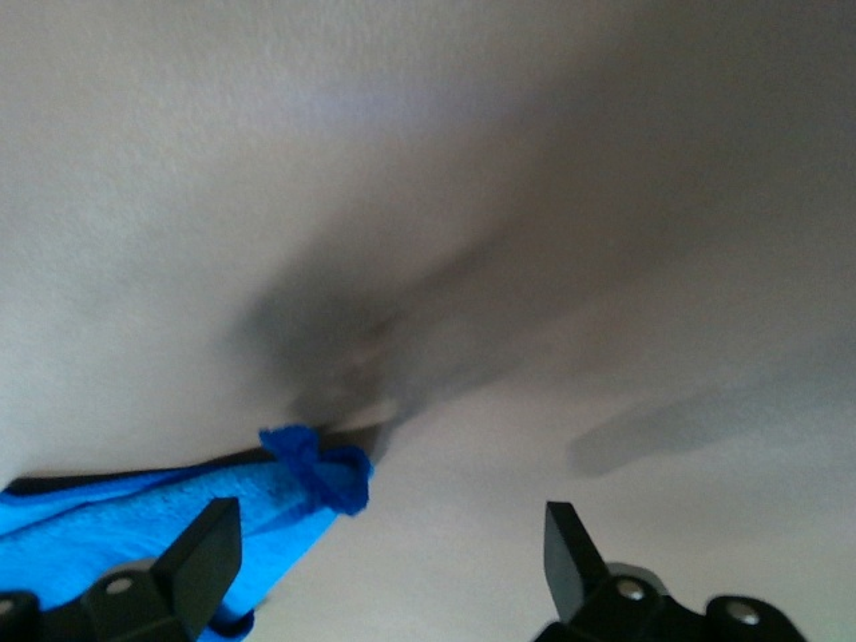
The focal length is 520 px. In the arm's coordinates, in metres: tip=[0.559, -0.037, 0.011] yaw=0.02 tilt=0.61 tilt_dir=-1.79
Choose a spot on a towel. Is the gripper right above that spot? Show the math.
Towel: pixel (134, 515)
Where the gripper would land: (407, 463)
Error right in the picture ≈ -0.112 m
Error up in the picture ≈ -0.043 m
Picture right, in the arm's axes = (cos(yaw), sin(yaw)) = (cos(0.02), sin(0.02)) = (1.000, 0.020)
Picture up, in the arm's axes = (-sin(yaw), cos(yaw)) = (-0.020, 1.000)
Move = error right × picture right + error up × picture up = -0.112 × (1.000, 0.020) + (-0.043) × (-0.020, 1.000) = (-0.111, -0.045) m
New position = tip + move = (0.559, -0.037) + (-0.111, -0.045) = (0.448, -0.082) m
Length of the move = √((-0.111)² + (-0.045)²) = 0.120 m
Lined up (within 0.02 m)? 0.120 ≥ 0.02, so no
